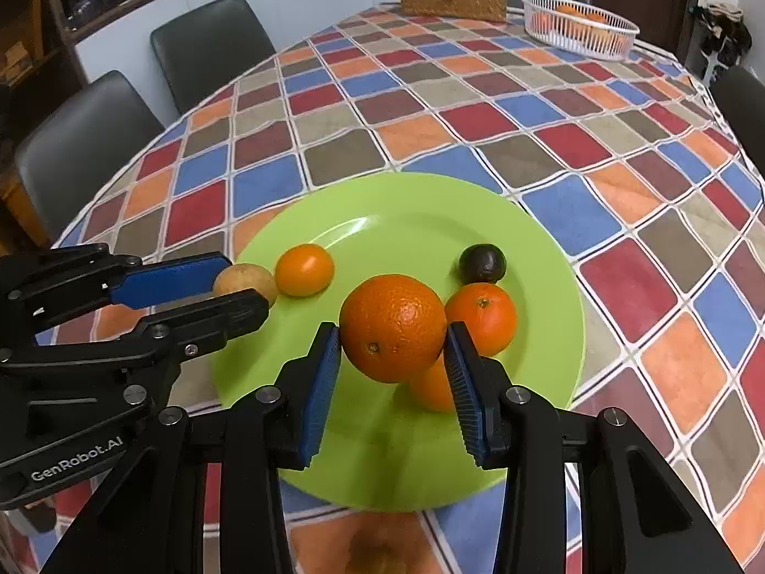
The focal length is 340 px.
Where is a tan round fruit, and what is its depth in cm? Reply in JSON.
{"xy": [242, 276], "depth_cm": 14.2}
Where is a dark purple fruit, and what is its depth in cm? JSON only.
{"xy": [483, 263], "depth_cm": 19.0}
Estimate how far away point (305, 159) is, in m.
0.315
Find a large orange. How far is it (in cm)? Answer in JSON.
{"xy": [391, 318], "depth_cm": 10.8}
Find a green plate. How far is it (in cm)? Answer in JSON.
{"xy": [388, 455], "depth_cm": 13.8}
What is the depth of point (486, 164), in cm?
28.7
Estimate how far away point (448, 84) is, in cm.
40.1
